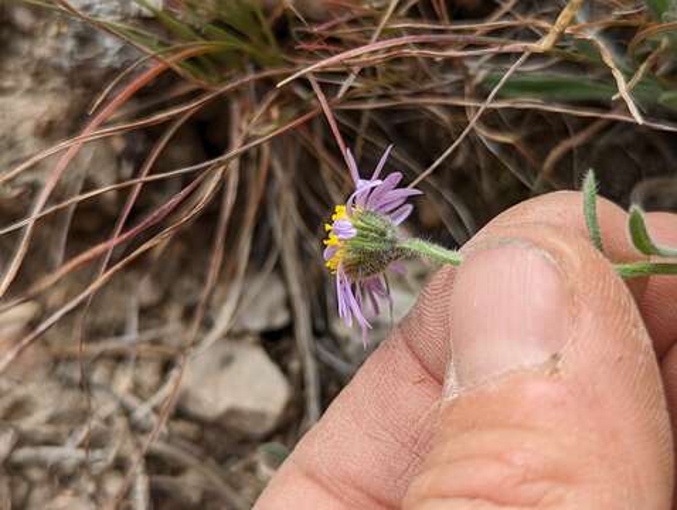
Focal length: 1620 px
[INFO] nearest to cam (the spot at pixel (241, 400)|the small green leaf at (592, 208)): The small green leaf at (592, 208).
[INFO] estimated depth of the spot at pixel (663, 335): 15.7 cm.
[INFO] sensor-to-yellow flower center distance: 16.0 cm.
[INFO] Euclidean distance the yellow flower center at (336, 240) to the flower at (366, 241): 0.4 cm.
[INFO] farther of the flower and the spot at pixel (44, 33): The spot at pixel (44, 33).
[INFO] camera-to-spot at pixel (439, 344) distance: 16.4 cm.
